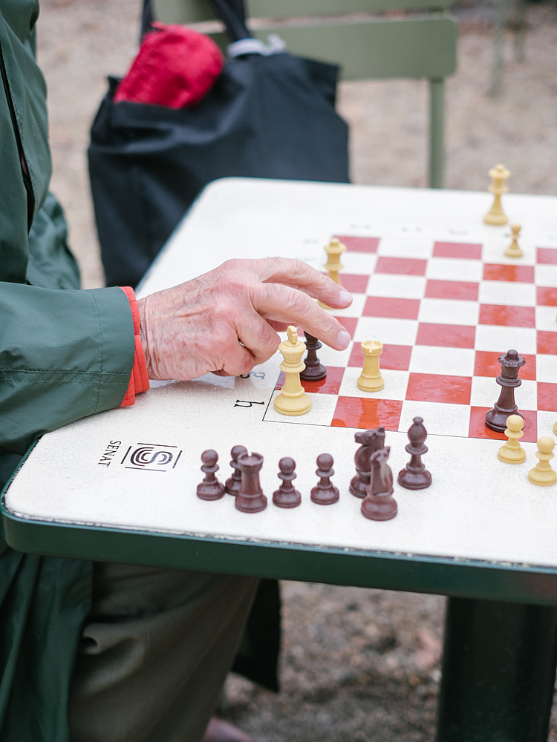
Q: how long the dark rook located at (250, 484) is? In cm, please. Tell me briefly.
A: It comes to about 4.2 cm.
